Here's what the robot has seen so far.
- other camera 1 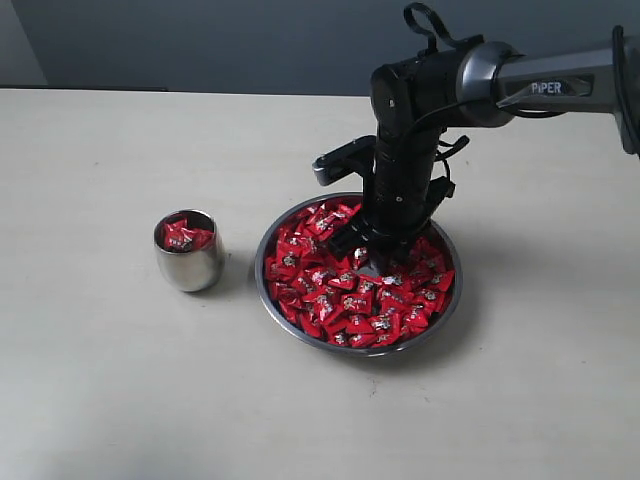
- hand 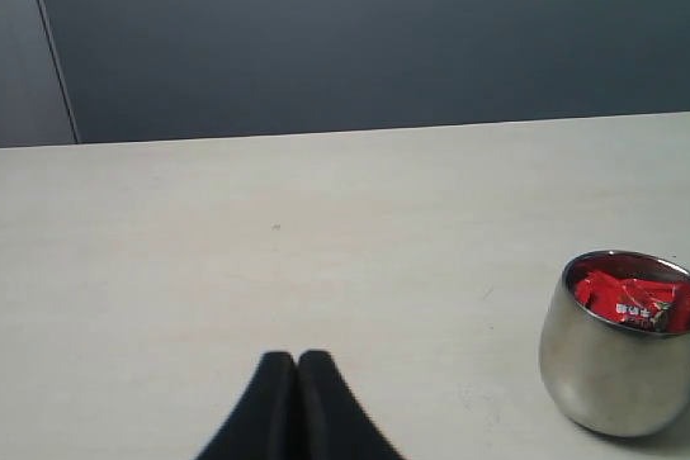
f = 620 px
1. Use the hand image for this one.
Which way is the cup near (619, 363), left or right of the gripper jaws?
right
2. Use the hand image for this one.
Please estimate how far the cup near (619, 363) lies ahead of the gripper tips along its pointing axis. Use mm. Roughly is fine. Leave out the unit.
167
